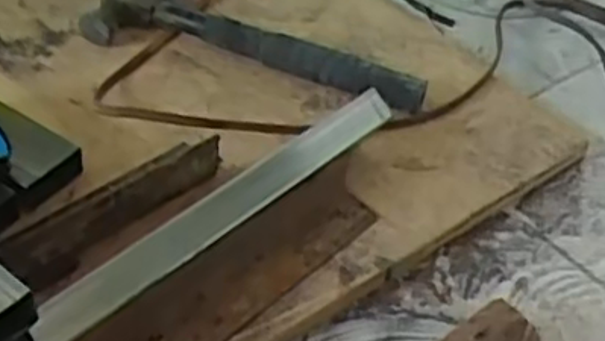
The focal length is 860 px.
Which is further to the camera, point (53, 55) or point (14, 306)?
point (53, 55)

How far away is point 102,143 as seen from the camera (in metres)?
0.625

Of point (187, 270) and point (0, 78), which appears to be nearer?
point (187, 270)

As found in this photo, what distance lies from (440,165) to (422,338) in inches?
5.89

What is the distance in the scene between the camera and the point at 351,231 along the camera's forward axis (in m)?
0.584

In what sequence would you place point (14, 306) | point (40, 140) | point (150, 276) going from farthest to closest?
point (40, 140), point (150, 276), point (14, 306)

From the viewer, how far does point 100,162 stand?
61.1cm

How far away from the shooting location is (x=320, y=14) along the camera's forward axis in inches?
31.01

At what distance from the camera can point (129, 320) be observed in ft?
1.589

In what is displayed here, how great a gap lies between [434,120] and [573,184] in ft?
0.384

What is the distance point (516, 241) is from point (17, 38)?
17.16 inches

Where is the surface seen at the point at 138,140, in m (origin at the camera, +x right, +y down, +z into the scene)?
(-0.121, -0.022, 0.633)

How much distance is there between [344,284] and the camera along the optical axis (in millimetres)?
554

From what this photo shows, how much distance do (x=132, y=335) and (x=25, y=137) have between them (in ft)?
0.571

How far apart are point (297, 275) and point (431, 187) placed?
0.417 feet

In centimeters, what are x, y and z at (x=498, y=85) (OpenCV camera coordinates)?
(16.5, -7.2, 72.7)

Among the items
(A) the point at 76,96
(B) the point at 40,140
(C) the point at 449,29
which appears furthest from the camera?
(C) the point at 449,29

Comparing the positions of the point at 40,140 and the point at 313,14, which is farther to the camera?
the point at 313,14

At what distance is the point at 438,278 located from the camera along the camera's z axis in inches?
23.08

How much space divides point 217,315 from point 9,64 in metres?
0.306

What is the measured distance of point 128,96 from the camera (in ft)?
2.168

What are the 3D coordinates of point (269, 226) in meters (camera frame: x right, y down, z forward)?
(-0.022, 0.036, 0.552)

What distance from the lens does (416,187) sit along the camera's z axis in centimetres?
62.3
